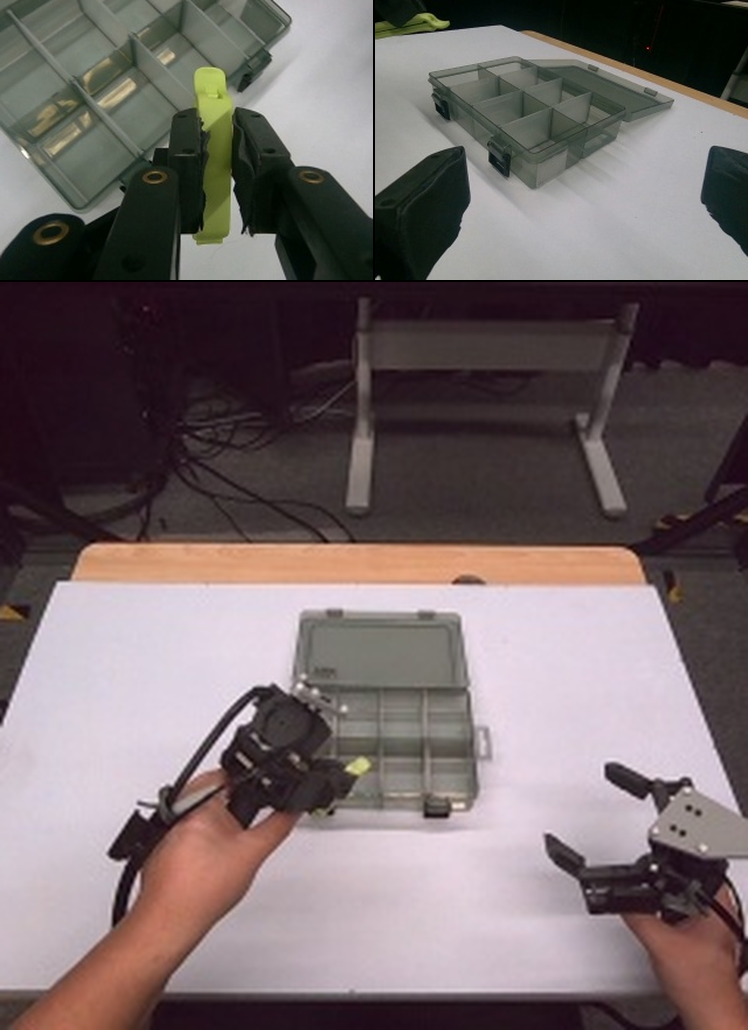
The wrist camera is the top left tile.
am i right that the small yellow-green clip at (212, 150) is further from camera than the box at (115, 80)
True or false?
false
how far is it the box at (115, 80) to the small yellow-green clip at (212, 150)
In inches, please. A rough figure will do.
roughly 6 inches
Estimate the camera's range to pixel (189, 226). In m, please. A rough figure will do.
roughly 0.08 meters
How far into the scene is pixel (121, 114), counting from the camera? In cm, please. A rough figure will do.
roughly 22 centimeters
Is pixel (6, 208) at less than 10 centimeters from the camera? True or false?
false
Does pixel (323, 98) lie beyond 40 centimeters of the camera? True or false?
false
